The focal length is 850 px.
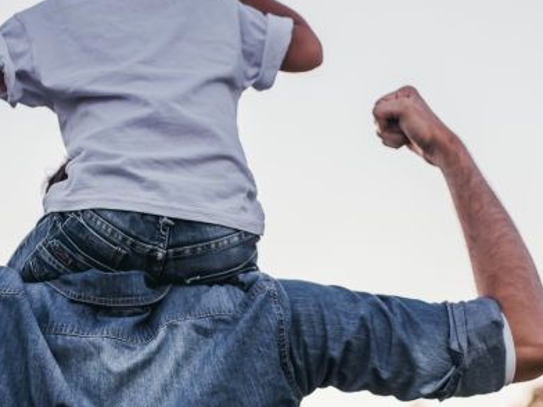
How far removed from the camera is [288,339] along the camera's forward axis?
1.55 m

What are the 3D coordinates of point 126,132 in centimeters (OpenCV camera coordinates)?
(-28, -14, 166)

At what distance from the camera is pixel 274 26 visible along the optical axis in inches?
74.1

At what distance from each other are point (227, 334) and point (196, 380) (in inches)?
4.1

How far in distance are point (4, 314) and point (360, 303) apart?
653 mm

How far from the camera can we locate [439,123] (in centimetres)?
187

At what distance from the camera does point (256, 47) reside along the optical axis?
1.87 metres

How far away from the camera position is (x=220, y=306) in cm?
158

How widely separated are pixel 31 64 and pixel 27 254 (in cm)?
38

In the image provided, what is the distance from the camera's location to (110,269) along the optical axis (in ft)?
5.23

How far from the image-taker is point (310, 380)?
5.21ft

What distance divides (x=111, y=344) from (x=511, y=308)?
757 mm

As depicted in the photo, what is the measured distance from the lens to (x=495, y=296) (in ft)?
5.49

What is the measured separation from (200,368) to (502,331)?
56 centimetres

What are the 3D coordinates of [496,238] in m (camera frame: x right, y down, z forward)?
(0.45, 0.07, 1.73)

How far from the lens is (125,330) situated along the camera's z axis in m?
1.54

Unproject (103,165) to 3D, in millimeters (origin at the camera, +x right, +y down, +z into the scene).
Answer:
(-322, -73, 1616)

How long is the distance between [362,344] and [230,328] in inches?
9.6
